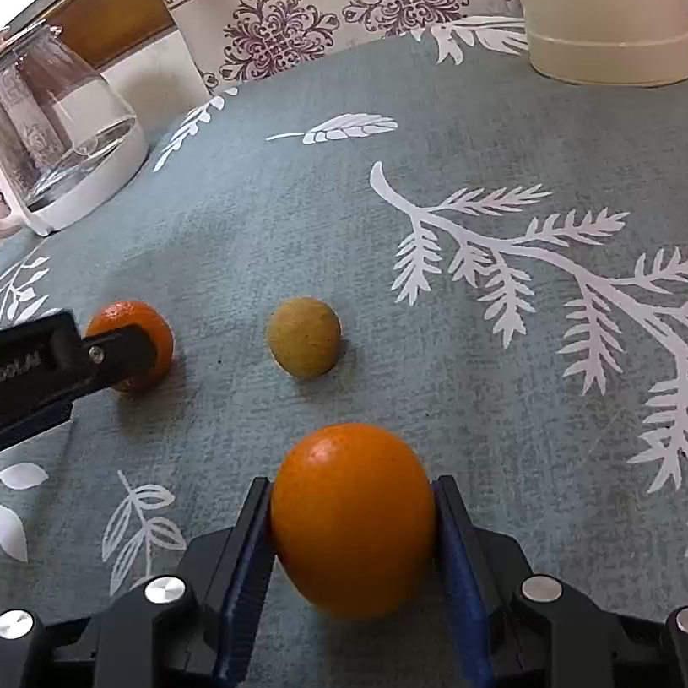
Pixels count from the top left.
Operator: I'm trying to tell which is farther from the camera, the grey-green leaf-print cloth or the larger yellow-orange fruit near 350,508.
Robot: the grey-green leaf-print cloth
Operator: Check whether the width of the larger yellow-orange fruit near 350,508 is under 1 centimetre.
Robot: no
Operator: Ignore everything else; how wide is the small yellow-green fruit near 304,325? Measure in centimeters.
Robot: 2.5 centimetres
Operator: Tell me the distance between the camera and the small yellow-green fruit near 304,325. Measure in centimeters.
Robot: 17.2 centimetres
